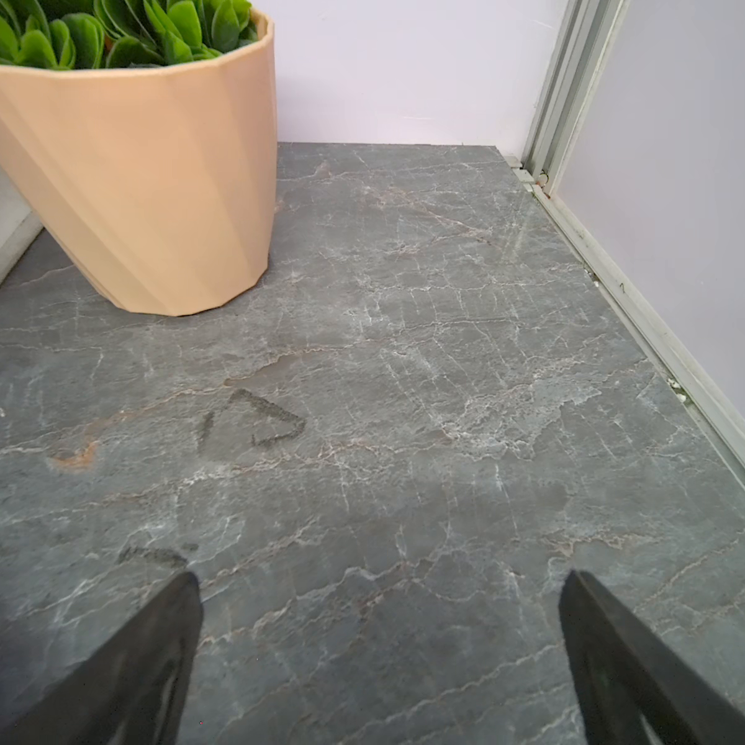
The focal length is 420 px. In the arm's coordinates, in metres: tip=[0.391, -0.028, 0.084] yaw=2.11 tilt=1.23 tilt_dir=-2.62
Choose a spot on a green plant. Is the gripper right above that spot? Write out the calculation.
Green plant: at (51, 35)
Where the gripper would land: (370, 667)
Gap right in the image ≈ -0.131 m
Gap up in the image ≈ 0.163 m
Image right, in the arm's axes = (cos(yaw), sin(yaw)) = (cos(2.11), sin(2.11)) = (-0.513, 0.858)
Image up, in the arm's axes = (-sin(yaw), cos(yaw)) = (-0.858, -0.513)
Move = gap right × image right + gap up × image up = -0.131 × (-0.513, 0.858) + 0.163 × (-0.858, -0.513) = (-0.073, -0.196) m
Target = tip + move = (0.391, -0.028) + (-0.073, -0.196) = (0.318, -0.224) m
Length of the move = √((-0.073)² + (-0.196)²) = 0.209 m
Lined up (within 0.02 m)? 0.209 ≥ 0.02, so no
